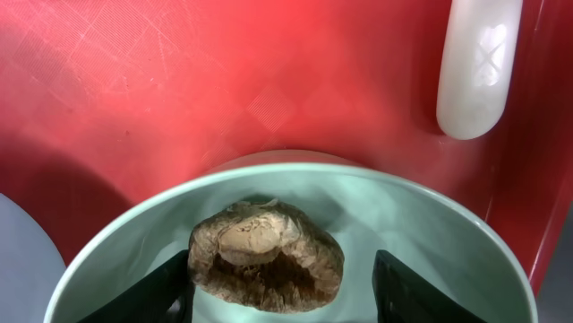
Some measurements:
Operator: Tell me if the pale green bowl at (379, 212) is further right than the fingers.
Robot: yes
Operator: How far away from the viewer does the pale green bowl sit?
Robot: 10.3 cm
